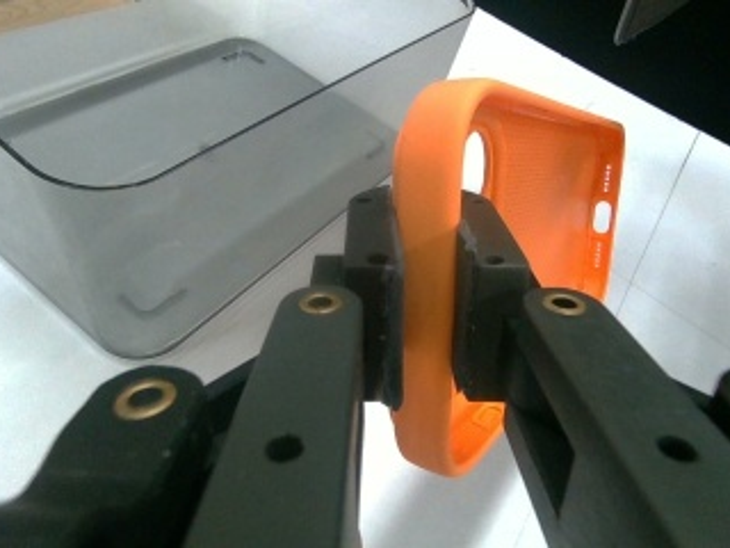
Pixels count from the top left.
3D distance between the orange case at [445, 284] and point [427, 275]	0.003 metres
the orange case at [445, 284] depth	0.079 metres
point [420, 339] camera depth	0.083 metres
